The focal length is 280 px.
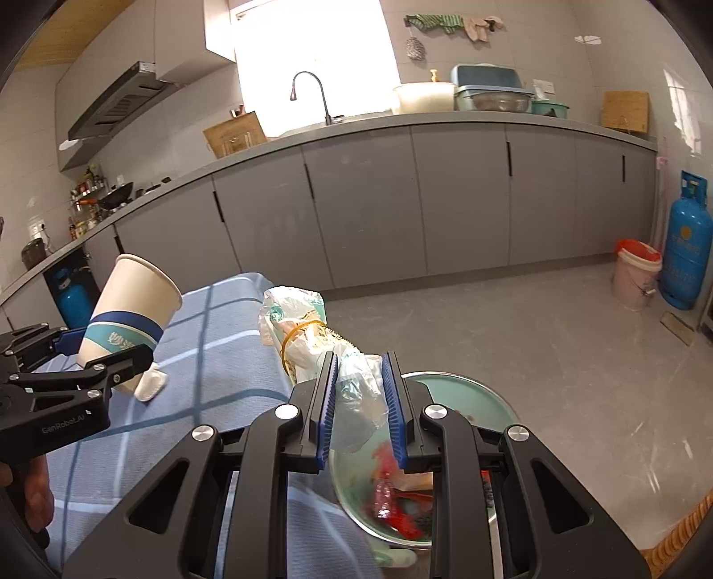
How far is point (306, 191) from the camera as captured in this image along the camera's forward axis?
3.404 feet

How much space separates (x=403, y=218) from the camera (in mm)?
1079

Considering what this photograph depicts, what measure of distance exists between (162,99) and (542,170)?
2345 millimetres

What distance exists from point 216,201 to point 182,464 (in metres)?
1.246

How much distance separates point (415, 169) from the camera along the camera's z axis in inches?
38.41

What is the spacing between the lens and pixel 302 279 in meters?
1.240

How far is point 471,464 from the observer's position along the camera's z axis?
0.178 ft

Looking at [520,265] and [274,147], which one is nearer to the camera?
[274,147]

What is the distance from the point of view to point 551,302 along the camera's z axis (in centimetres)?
97.9

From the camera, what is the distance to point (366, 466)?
35.0 cm

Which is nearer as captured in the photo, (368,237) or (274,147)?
(274,147)

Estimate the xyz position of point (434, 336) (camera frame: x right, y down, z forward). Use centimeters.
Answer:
(28.4, 16.0, 98.6)

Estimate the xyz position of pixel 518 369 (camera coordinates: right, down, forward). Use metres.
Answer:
(0.519, 0.249, 0.755)

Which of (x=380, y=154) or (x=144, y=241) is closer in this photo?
(x=380, y=154)

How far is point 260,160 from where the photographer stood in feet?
3.188

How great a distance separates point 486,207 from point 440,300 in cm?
45.2

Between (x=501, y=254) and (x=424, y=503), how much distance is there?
1.116 metres
